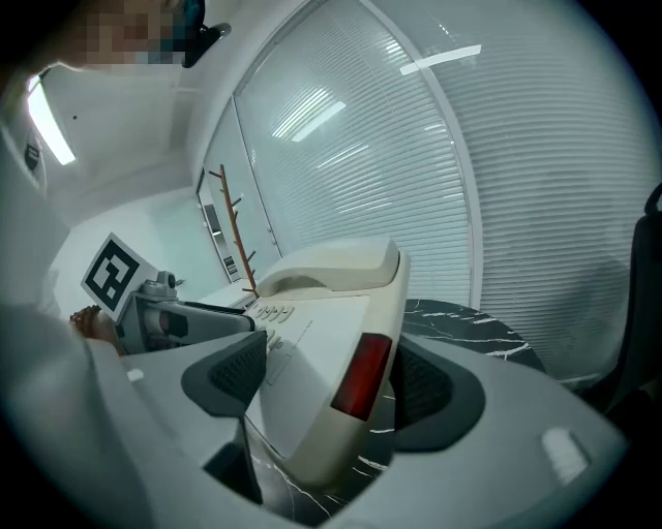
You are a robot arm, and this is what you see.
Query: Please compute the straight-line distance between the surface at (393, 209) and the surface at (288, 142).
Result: 0.65 meters
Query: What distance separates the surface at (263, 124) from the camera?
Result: 0.73 meters
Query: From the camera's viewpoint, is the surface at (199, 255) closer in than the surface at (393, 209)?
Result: No
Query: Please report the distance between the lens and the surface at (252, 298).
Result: 1.28 meters
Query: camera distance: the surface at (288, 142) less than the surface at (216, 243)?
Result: Yes
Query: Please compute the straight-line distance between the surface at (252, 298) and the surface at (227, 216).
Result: 0.93 meters
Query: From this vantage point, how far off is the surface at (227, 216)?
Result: 1.47 meters
